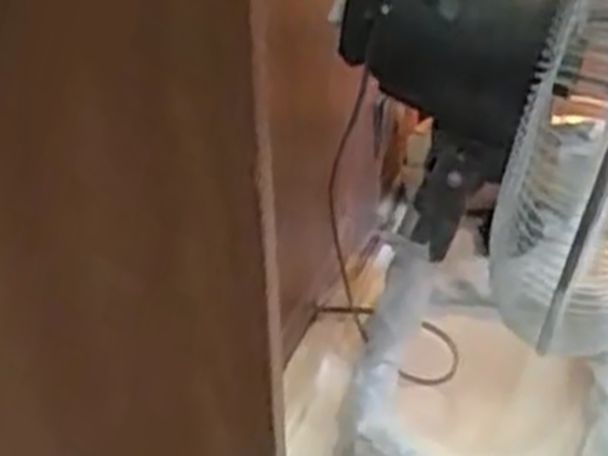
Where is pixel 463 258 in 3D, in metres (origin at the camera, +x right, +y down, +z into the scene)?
(0.174, 0.033, 1.181)

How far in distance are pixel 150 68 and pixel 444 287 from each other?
0.61m

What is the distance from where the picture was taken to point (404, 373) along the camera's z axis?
1087 mm

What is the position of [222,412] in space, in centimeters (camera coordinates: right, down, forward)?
(-5.5, 12.3, 72.5)

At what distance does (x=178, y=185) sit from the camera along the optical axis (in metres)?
0.66

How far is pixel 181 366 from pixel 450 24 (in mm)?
370

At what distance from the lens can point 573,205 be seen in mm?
1117

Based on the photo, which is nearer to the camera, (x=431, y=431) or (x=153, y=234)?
(x=153, y=234)

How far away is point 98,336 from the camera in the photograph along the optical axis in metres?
0.74

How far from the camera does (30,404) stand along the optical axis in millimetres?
784

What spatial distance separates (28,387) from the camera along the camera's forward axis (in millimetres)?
780

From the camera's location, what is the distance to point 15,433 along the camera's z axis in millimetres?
796

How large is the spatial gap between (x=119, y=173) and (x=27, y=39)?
0.335 ft

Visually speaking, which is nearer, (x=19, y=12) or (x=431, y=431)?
(x=19, y=12)

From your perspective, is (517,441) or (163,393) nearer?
(163,393)

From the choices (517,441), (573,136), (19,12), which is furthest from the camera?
(573,136)

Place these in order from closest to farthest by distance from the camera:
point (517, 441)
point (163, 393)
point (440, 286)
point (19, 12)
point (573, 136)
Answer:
point (19, 12) → point (163, 393) → point (517, 441) → point (440, 286) → point (573, 136)

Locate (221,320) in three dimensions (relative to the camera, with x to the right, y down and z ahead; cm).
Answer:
(-5.3, 5.9, 69.4)

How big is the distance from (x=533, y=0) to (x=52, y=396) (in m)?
0.49

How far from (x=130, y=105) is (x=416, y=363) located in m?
0.52

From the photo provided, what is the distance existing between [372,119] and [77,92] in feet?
2.07

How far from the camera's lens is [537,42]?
2.821 ft

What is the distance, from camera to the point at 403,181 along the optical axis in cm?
145.3
